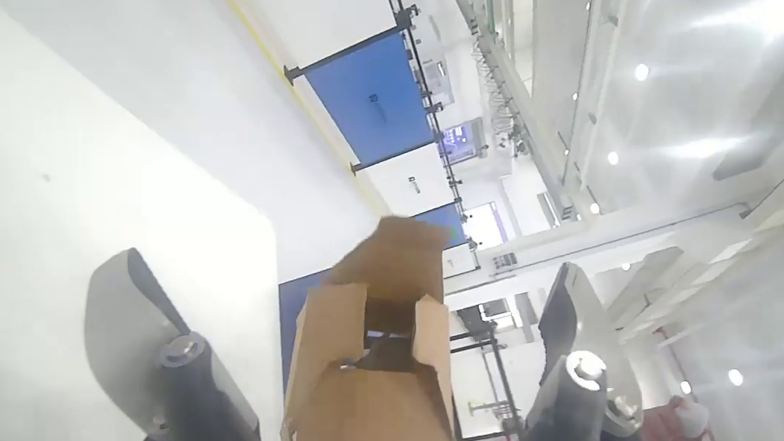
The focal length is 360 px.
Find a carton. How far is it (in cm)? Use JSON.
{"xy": [368, 380], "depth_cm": 17.5}
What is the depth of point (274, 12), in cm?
278.8
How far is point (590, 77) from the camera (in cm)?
498.5
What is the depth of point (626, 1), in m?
3.878
